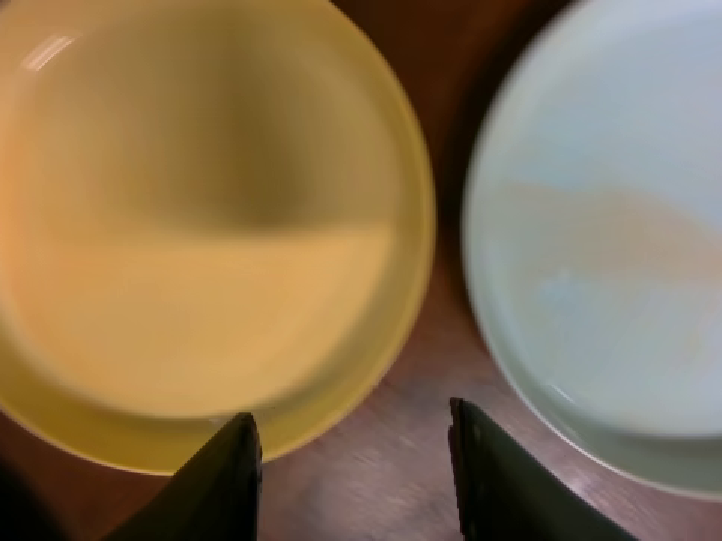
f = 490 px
Query: Depth estimate for the yellow plate near <167, 226>, please.
Result: Somewhere near 18.5 centimetres.
Query: What distance separates the spot at <465, 148> from the camera?
Result: Looks like 18.3 centimetres.
Query: How far off is the spot at <21, 251> from whoever took this picture?
Result: It's 18.6 centimetres away.
Query: depth of the spot at <51, 99>
Result: I'd say 18.1 centimetres.
Query: How far away does the spot at <205, 311> sit from the point where this was shot?
Result: Roughly 18.8 centimetres.
Query: How far away does the spot at <113, 426> sit from the point where this was shot?
Result: About 18.8 centimetres from the camera.
Query: Judge whether the spot at <288, 98> lies more than 8 centimetres away from the camera.
Result: Yes
Query: Estimate, in the real 3D scene, the distance from the yellow plate near <167, 226> to the spot at <288, 98>.
Result: ~6.7 centimetres
